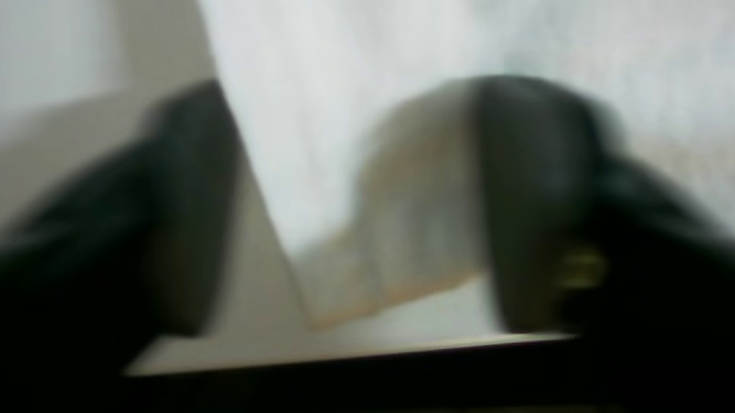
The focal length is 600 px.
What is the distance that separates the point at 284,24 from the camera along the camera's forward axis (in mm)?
112

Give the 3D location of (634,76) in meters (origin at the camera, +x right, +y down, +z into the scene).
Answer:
(0.051, -0.025, 0.111)

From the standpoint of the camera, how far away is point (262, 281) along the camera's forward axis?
169mm

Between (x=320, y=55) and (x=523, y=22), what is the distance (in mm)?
39

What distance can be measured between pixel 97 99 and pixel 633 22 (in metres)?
0.13

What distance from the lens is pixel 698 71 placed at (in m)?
0.11

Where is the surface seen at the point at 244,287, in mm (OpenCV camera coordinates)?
(-35, 22, 171)

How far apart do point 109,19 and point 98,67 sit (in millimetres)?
14

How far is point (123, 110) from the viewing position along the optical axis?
0.512 ft

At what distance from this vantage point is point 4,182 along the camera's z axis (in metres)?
0.18

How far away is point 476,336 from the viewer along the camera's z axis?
0.500 feet

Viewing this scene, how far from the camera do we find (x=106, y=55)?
0.15 meters

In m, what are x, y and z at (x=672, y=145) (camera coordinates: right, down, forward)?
(0.057, -0.011, 0.111)

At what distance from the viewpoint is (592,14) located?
0.358 feet

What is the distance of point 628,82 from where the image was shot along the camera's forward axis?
0.11 m
